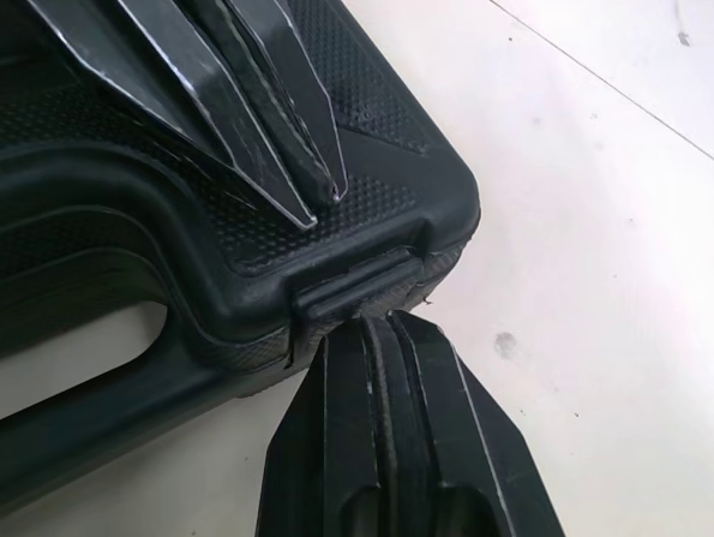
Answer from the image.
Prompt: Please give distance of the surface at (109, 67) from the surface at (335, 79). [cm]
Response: 5.3 cm.

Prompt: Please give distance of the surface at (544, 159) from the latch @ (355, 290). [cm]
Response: 13.5 cm.

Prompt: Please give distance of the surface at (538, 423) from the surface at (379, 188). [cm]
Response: 9.1 cm.

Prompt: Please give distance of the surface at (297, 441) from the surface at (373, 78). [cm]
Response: 8.4 cm.

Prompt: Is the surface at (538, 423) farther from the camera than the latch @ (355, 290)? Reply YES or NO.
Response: YES.

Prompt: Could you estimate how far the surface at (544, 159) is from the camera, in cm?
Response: 19.2 cm.

